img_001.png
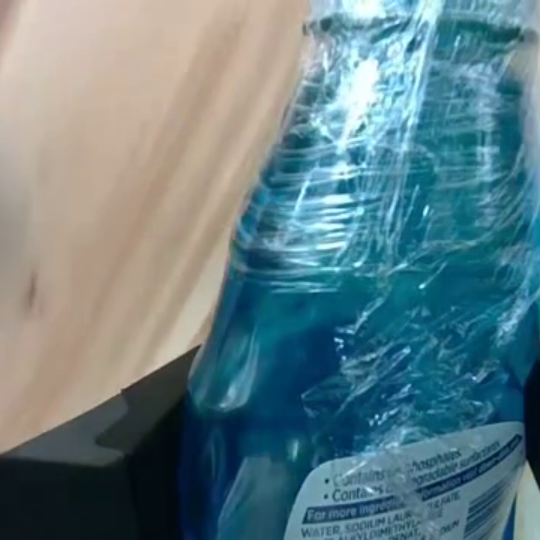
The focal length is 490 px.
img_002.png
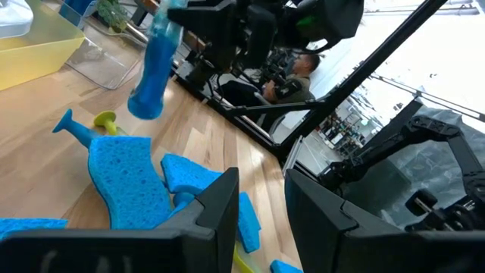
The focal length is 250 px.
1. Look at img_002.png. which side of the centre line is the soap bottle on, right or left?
Left
